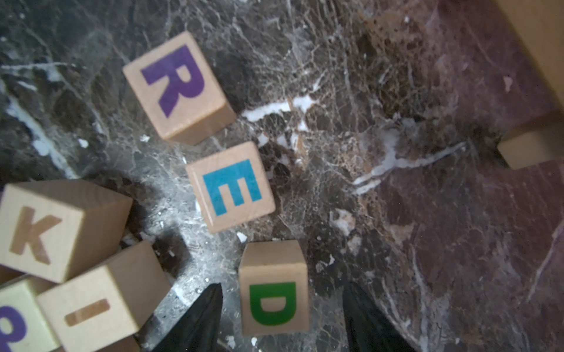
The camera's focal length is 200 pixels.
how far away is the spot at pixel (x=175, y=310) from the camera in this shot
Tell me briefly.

The spot at pixel (x=175, y=310) has a depth from the camera of 11.2 centimetres.

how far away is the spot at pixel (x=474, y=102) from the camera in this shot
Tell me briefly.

The spot at pixel (x=474, y=102) has a depth from the camera of 11.4 centimetres.

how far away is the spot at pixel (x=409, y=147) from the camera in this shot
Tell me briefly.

The spot at pixel (x=409, y=147) has a depth from the camera of 11.4 centimetres.

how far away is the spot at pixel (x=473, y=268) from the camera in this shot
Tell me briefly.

The spot at pixel (x=473, y=268) has a depth from the camera of 12.3 centimetres.

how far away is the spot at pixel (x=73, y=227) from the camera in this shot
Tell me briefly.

The spot at pixel (x=73, y=227) has a depth from the camera of 7.7 centimetres.

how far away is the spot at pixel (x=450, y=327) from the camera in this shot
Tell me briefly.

The spot at pixel (x=450, y=327) has a depth from the camera of 12.5 centimetres.

